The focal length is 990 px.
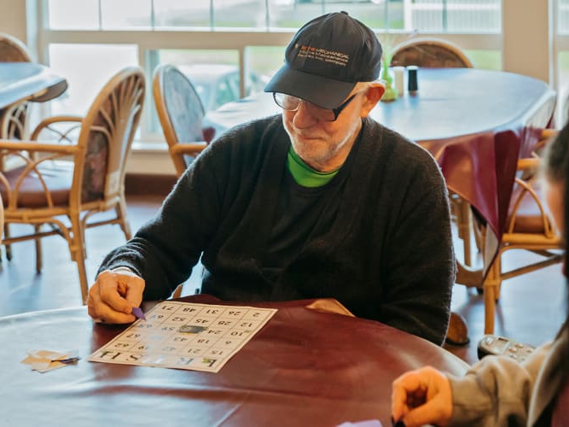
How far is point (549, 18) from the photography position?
510 cm

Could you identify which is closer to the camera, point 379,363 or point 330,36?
point 379,363

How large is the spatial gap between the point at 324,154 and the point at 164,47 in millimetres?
4109

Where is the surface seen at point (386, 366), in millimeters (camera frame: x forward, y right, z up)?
(1387, 143, -214)

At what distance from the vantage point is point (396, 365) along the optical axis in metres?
1.40

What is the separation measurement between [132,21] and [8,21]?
0.74 m

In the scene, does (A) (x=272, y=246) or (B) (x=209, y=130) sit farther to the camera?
(B) (x=209, y=130)

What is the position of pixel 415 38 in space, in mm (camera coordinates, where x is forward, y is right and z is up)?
(5004, 663, 881)

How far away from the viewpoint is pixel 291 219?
191 centimetres

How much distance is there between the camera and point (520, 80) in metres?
4.19

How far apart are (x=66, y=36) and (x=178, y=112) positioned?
2.60 meters

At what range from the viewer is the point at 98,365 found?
1.40 meters

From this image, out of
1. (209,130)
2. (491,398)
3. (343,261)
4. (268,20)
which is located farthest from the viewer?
(268,20)

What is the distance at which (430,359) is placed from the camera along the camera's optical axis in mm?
1423

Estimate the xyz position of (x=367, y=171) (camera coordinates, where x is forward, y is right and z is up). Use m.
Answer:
(1.86, 0.16, 0.08)

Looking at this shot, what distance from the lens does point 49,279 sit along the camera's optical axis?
4287 millimetres

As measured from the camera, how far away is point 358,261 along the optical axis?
1843mm

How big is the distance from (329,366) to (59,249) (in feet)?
12.0

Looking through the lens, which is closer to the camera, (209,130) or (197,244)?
(197,244)

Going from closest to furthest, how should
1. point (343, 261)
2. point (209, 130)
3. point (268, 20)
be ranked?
point (343, 261) < point (209, 130) < point (268, 20)

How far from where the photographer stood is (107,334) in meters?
1.53

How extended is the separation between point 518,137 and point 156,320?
1954 millimetres

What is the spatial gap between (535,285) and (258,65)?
92.2 inches
